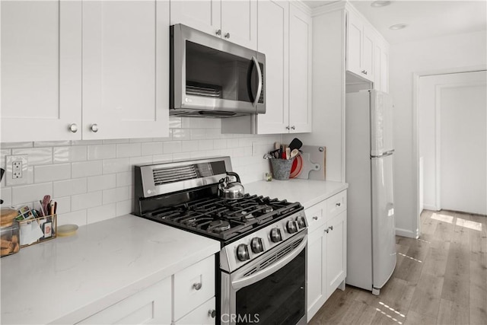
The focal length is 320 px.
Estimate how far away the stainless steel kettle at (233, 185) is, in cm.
207.0
